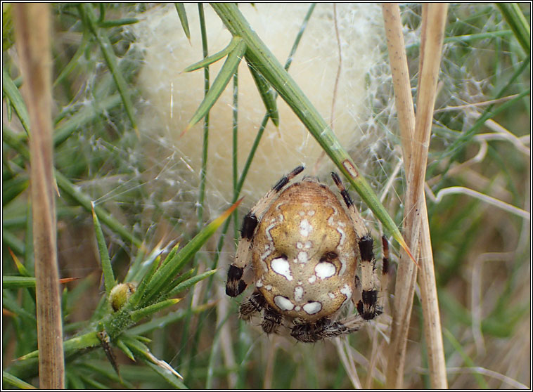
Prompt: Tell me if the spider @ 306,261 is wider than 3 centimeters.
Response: no

